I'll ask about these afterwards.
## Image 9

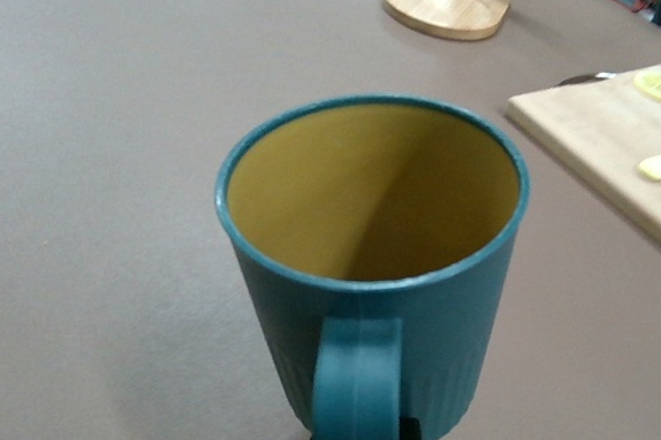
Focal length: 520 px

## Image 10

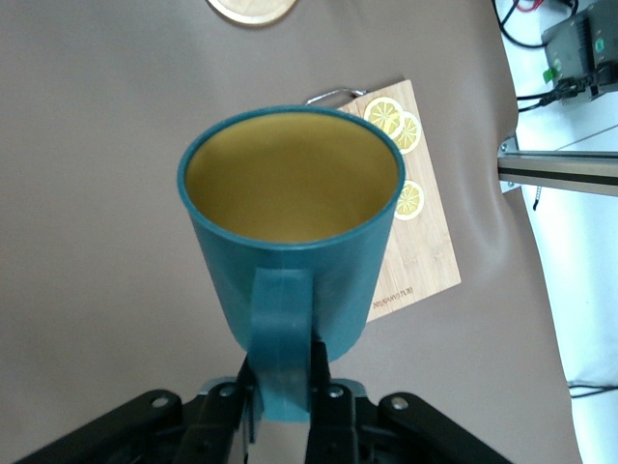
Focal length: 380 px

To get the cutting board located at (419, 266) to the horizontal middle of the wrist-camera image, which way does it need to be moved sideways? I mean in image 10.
Left.
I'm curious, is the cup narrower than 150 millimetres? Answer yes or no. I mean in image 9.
Yes.
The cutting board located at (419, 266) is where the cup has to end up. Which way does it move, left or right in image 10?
Right.
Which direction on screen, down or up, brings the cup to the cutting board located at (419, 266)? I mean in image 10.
Down.
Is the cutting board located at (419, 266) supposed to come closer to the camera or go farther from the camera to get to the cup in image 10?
Closer.
